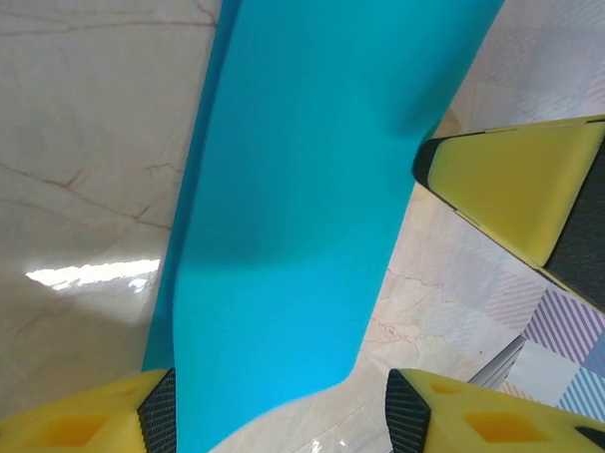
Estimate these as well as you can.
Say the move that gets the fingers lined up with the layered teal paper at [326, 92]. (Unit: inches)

0.4 to the right; 2.5 up

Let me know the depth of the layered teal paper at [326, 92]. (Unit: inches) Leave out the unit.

3.8

